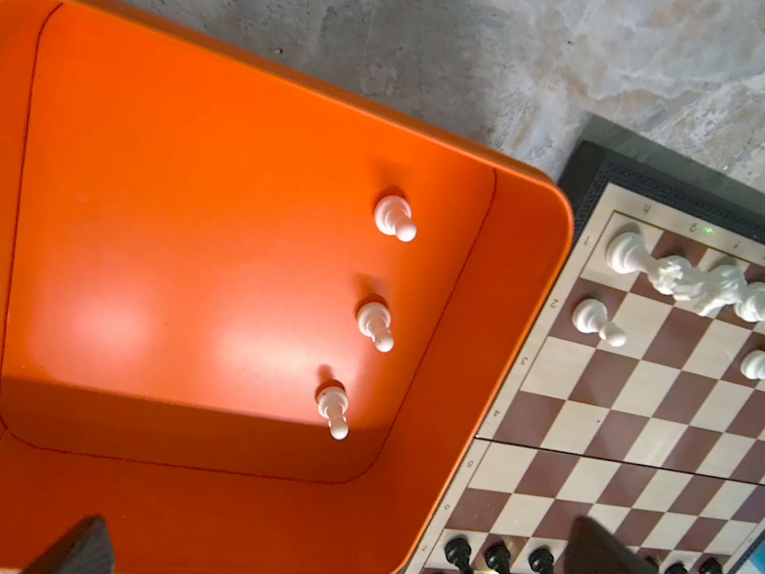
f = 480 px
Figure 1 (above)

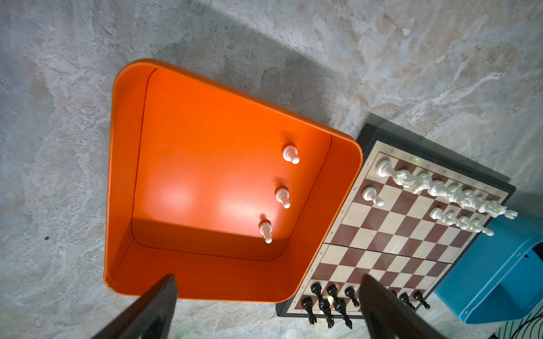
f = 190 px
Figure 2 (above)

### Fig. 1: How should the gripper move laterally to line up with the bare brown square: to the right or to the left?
Right.

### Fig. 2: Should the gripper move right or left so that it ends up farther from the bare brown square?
Left.

